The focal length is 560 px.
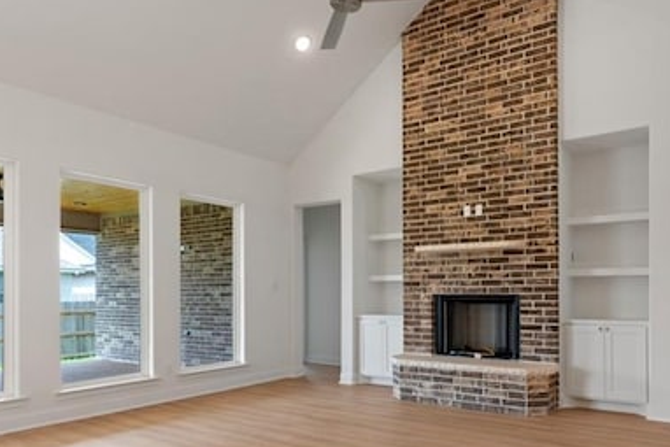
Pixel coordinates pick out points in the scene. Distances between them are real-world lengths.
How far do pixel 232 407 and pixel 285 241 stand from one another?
260 centimetres

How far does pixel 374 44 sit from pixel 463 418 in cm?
421

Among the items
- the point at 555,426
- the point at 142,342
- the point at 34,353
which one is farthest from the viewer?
the point at 142,342

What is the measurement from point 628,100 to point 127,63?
450 centimetres

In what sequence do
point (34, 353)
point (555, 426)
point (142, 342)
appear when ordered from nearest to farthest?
point (555, 426)
point (34, 353)
point (142, 342)

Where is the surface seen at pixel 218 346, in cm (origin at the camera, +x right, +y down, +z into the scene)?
(-138, 150, 691)

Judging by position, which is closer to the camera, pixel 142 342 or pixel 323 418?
pixel 323 418

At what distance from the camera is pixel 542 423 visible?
177 inches

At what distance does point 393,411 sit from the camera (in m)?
5.15

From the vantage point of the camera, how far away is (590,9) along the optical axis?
5235 mm

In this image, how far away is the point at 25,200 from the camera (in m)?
5.22

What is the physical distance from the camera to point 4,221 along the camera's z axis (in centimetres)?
518

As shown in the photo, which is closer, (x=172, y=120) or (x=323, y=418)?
(x=323, y=418)

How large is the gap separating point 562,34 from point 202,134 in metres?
3.95

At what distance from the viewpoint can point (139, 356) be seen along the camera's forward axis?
240 inches

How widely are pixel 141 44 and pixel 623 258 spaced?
4.86 metres

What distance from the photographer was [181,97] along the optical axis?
6063mm

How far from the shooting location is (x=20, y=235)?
5.15m

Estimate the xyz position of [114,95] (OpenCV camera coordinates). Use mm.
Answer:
(-2010, -1163, 5738)

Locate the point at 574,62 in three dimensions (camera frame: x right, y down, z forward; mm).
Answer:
(2304, -1541, 5314)

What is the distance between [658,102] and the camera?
4.71m

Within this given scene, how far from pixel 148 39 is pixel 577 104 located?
12.9ft

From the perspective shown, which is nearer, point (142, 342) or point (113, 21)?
point (113, 21)
